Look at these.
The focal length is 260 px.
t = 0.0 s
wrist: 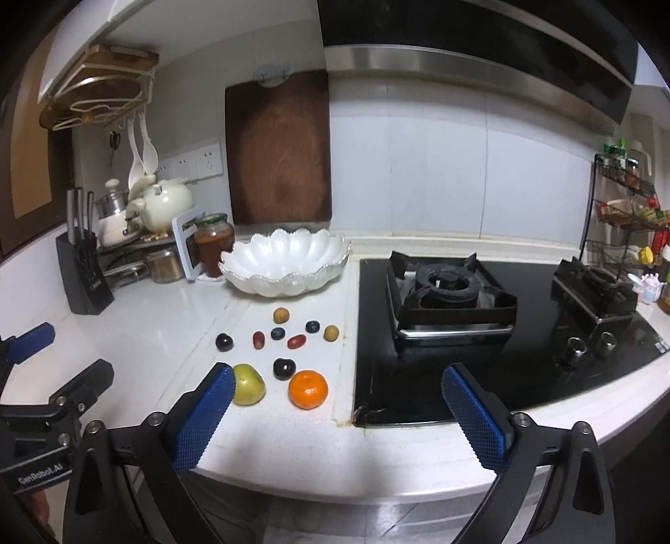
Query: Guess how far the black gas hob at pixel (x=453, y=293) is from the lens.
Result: approximately 38.6 cm
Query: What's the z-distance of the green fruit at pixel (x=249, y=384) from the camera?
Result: approximately 26.1 cm
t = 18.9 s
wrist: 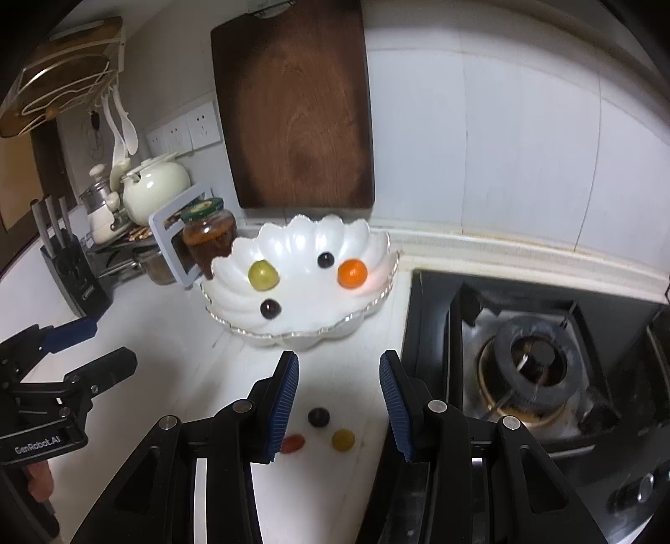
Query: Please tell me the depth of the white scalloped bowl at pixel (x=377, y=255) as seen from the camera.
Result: approximately 39.7 cm
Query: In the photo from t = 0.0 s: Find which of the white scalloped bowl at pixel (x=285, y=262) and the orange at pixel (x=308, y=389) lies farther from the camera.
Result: the white scalloped bowl
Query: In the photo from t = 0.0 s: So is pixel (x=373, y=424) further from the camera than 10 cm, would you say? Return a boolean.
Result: true
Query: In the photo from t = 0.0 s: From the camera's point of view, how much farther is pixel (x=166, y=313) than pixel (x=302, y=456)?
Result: approximately 23.7 cm
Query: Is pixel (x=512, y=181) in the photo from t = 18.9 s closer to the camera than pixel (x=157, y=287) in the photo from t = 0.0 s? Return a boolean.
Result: true
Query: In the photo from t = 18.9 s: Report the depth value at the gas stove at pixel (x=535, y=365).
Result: approximately 20.4 cm
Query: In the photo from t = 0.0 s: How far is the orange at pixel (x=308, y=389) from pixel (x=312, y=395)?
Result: approximately 0.7 cm
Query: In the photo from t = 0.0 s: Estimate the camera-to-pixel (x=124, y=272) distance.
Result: approximately 54.5 cm
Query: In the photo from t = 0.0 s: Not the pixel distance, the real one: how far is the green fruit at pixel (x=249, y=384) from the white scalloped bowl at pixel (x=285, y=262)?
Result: approximately 40.3 cm
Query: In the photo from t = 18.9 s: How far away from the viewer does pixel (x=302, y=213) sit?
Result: approximately 48.5 cm
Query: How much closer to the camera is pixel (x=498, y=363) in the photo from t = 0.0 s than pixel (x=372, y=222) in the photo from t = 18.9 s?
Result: 15.8 cm
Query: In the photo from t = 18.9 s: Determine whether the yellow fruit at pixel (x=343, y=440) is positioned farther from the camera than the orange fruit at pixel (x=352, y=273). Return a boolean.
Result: false
